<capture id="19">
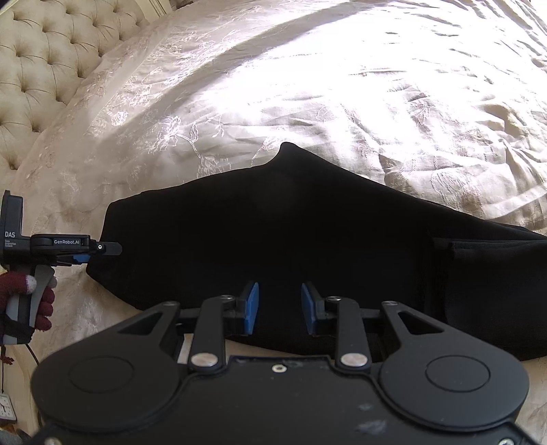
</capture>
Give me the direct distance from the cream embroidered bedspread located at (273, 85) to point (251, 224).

26 cm

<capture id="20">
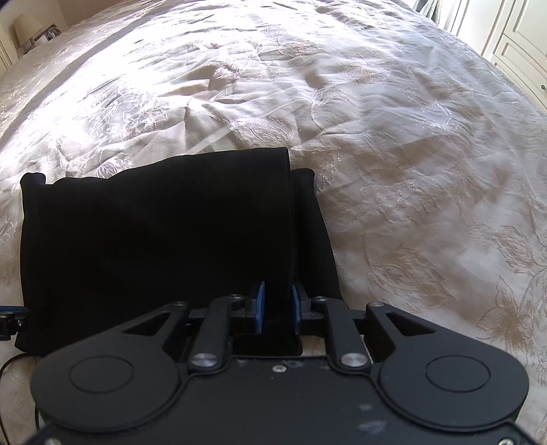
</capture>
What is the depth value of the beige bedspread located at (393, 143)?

21 cm

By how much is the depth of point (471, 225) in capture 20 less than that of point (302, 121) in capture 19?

13 cm

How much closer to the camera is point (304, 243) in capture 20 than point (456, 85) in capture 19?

12 cm

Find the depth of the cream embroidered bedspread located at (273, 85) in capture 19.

37 cm

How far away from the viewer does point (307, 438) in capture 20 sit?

3 cm

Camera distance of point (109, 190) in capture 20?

16 cm

